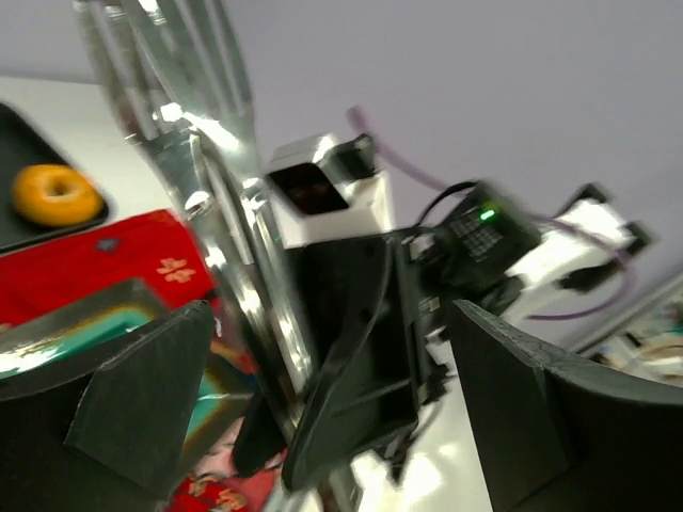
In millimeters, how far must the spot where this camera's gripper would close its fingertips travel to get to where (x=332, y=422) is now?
64

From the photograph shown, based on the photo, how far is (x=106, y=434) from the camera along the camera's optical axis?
0.08m

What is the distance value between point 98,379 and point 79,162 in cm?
65.2

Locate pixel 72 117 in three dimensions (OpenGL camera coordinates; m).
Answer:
(-0.441, 0.233, -0.668)

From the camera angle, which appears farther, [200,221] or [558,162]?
[558,162]

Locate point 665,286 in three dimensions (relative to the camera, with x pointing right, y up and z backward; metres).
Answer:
(0.563, -0.043, -0.725)

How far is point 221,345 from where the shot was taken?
53.9 cm

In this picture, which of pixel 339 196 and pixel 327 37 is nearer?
pixel 339 196

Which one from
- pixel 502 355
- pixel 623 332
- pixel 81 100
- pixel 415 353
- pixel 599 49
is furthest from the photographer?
pixel 623 332

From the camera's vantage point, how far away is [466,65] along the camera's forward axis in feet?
2.40

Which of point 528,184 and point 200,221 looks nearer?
point 200,221

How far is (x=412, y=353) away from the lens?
21.9 cm

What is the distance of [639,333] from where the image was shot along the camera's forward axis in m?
0.81

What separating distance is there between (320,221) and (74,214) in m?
0.40

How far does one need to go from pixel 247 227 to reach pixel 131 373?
0.246ft

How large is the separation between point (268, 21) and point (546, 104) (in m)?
0.55

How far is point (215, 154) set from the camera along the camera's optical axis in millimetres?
145

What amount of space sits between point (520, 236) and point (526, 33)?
60.3 cm

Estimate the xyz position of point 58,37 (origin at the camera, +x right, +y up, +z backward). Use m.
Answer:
(-0.457, 0.358, -0.660)

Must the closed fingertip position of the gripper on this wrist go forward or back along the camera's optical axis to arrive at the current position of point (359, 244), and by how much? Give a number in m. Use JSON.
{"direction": "forward", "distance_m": 0.069}

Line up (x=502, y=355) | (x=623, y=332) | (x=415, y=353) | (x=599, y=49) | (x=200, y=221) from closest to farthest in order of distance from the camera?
(x=502, y=355) < (x=200, y=221) < (x=415, y=353) < (x=599, y=49) < (x=623, y=332)

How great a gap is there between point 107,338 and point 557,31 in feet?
2.58

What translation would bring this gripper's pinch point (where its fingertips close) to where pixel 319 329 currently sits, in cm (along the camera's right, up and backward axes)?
(-0.8, -2.1, -8.0)

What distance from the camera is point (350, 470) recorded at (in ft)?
0.70

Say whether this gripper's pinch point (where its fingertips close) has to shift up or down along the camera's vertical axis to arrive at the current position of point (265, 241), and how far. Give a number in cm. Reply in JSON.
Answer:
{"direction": "up", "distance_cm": 2.4}

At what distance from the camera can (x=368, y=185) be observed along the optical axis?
9.54 inches

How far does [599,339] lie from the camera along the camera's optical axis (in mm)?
794
